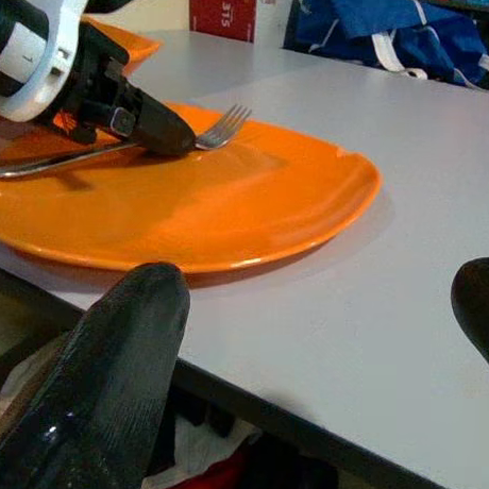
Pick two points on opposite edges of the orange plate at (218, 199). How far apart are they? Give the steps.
Actual size ~ 20.6 cm
Opposite edges: (2, 241), (376, 170)
Apparent size = sqrt((376 - 2)**2 + (241 - 170)**2) = 381 px
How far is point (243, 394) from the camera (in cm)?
14.8
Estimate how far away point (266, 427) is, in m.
0.15
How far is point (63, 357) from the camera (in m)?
0.06
